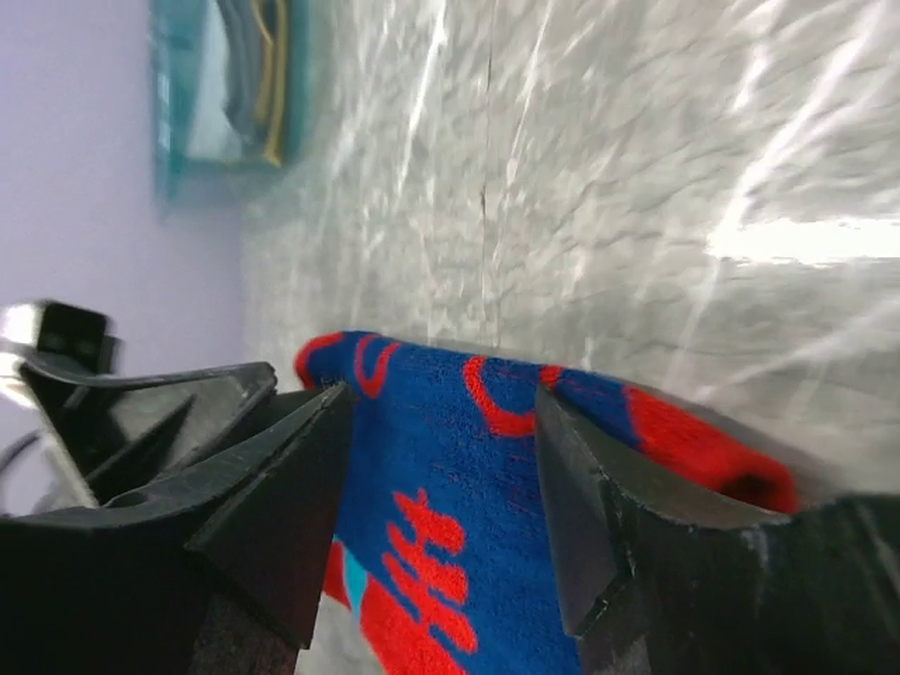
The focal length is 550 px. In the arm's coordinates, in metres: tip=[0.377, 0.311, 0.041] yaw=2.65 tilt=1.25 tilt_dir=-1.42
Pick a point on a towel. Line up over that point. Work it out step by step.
Towel: at (442, 568)
Spot straight below the gripper: (506, 398)
Error right in the image ~ -0.036 m
Error up in the image ~ -0.064 m
Image right, in the arm's axes = (cos(yaw), sin(yaw)) = (cos(2.65), sin(2.65)) = (-0.882, 0.472)
Image up, in the arm's axes = (-sin(yaw), cos(yaw)) = (-0.472, -0.882)
Move = error right * image right + error up * image up = -0.036 * (-0.882, 0.472) + (-0.064) * (-0.472, -0.882) = (0.062, 0.039) m
New position = tip + move = (0.377, 0.311) + (0.062, 0.039) = (0.439, 0.350) m
Length of the move = sqrt(0.062**2 + 0.039**2) = 0.073 m
Already lined up (within 0.02 m)? 0.073 >= 0.02, so no
